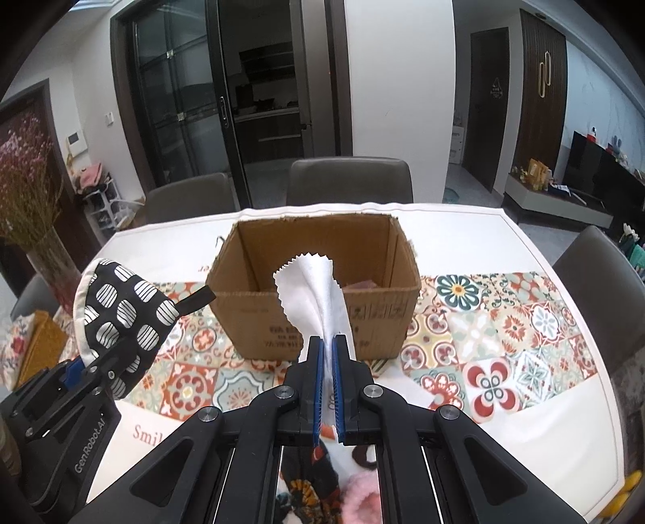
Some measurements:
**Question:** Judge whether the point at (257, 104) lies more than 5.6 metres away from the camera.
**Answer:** No

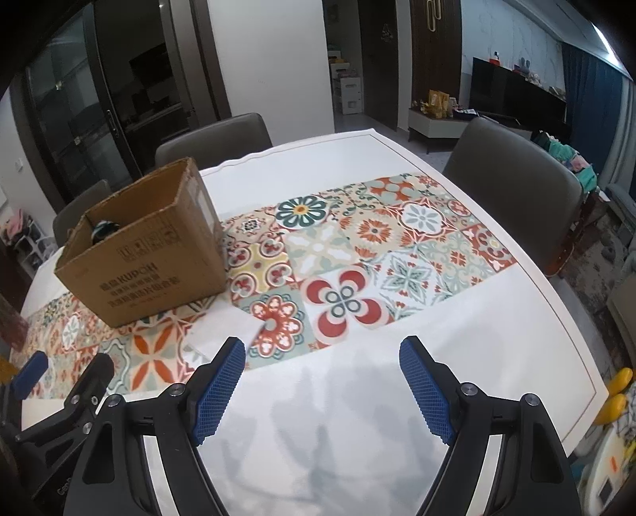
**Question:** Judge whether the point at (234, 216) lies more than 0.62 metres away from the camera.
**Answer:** No

